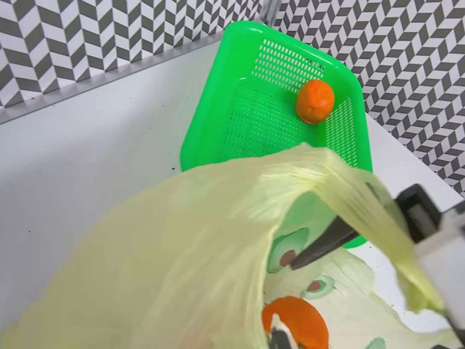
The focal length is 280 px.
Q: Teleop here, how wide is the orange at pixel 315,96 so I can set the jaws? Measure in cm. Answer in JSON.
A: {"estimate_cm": 6.7}
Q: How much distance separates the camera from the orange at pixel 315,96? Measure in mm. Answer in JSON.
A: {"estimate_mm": 518}
